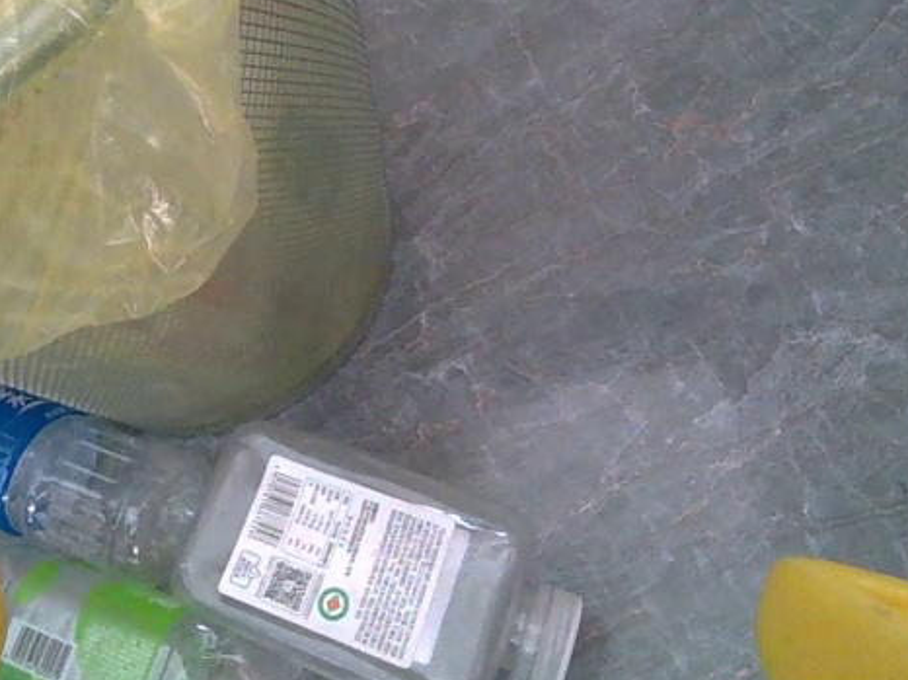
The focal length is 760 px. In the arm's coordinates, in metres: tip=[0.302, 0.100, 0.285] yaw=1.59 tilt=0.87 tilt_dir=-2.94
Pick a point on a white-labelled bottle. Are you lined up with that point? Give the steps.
White-labelled bottle: at (361, 575)
Spot straight below the gripper: (500, 613)
Offset right in the image ~ -0.054 m
Offset up in the image ~ 0.014 m
Image right, in the arm's axes = (cos(yaw), sin(yaw)) = (cos(1.59), sin(1.59)) = (-0.019, 1.000)
Image up, in the arm's axes = (-sin(yaw), cos(yaw)) = (-1.000, -0.019)
Move = offset right * image right + offset up * image up = -0.054 * (-0.019, 1.000) + 0.014 * (-1.000, -0.019) = (-0.013, -0.054) m
Target = tip + move = (0.302, 0.100) + (-0.013, -0.054) = (0.289, 0.046) m
Distance to move = sqrt((-0.013)**2 + (-0.054)**2) = 0.056 m
Lined up (within 0.02 m)? 0.056 >= 0.02, so no
